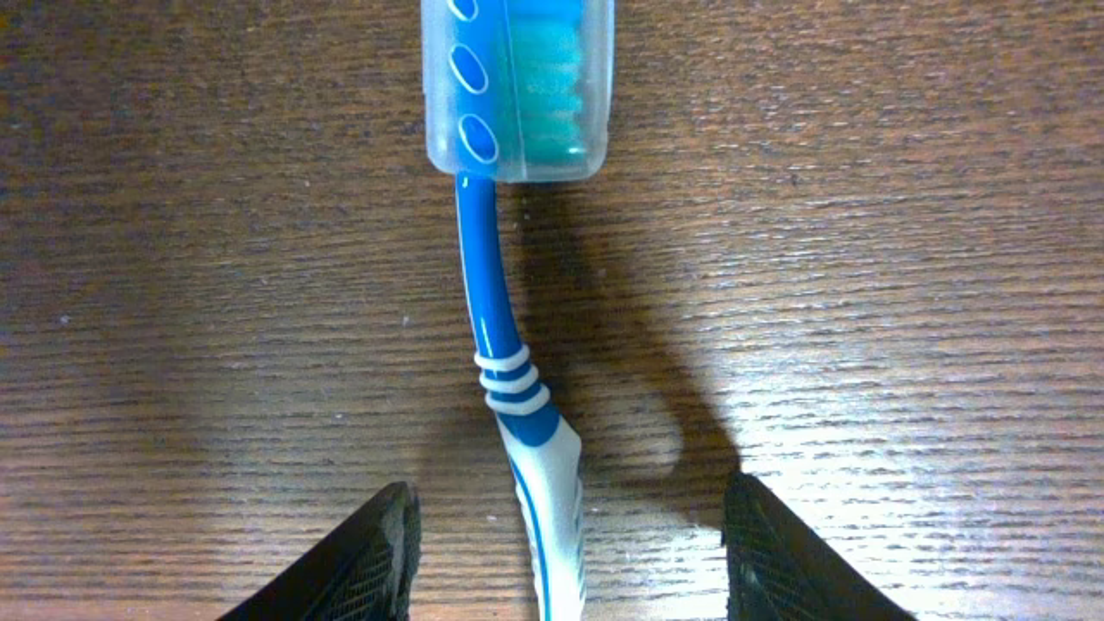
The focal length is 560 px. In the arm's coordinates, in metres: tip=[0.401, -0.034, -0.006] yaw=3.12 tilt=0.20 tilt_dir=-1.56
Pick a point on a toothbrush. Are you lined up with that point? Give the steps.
Toothbrush: at (514, 52)
Going straight down, the gripper lands at: (545, 514)
Error right in the picture ≈ -0.005 m
Error up in the picture ≈ 0.070 m
Picture right, in the arm's axes = (cos(yaw), sin(yaw)) = (cos(3.12), sin(3.12)) = (-1.000, 0.022)
Picture up, in the arm's axes = (-sin(yaw), cos(yaw)) = (-0.022, -1.000)
Move = error right * picture right + error up * picture up = -0.005 * (-1.000, 0.022) + 0.070 * (-0.022, -1.000) = (0.003, -0.070) m
Target = tip + move = (0.401, -0.034) + (0.003, -0.070) = (0.404, -0.104) m
Distance to move = sqrt(0.003^2 + (-0.070)^2) = 0.070 m
Lined up (within 0.02 m)? 0.070 >= 0.02, so no
